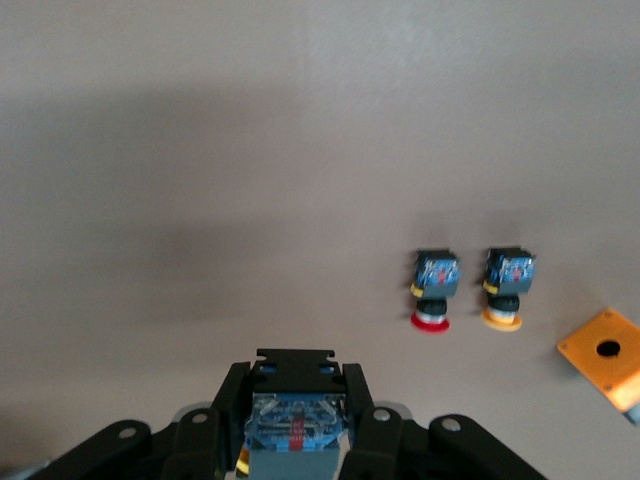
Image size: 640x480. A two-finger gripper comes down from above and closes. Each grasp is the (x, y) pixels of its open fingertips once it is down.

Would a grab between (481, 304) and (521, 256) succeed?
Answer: No

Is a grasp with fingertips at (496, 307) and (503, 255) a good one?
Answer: No

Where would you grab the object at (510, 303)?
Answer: [[466, 286], [525, 307]]

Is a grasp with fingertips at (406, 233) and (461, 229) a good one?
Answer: No

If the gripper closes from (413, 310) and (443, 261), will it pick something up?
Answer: No

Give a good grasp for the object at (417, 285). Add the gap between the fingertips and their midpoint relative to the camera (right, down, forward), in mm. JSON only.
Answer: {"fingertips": [[388, 292], [469, 278]], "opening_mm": 81, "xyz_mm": [105, 43, 378]}

